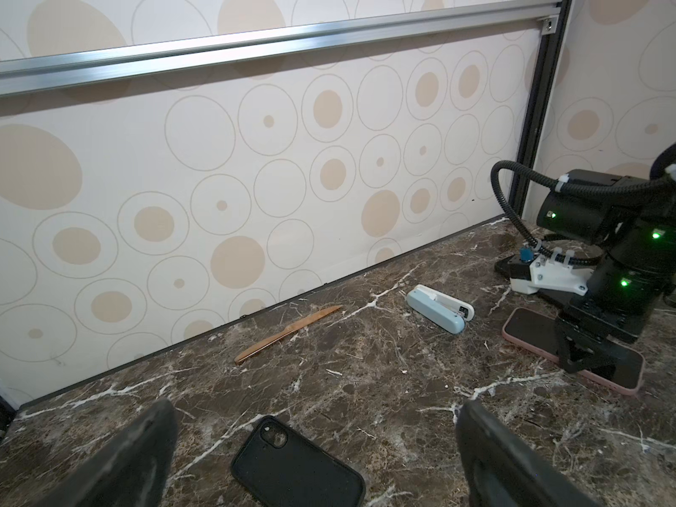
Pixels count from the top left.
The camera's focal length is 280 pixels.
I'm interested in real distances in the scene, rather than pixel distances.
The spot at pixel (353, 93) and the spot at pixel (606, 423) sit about 0.56 metres from each other.
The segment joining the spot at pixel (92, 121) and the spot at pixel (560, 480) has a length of 0.53 metres.
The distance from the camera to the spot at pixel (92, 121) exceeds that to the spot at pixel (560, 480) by 0.30 metres.
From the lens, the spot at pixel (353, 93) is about 0.52 metres away.
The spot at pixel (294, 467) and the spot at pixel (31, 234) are 0.47 metres apart.
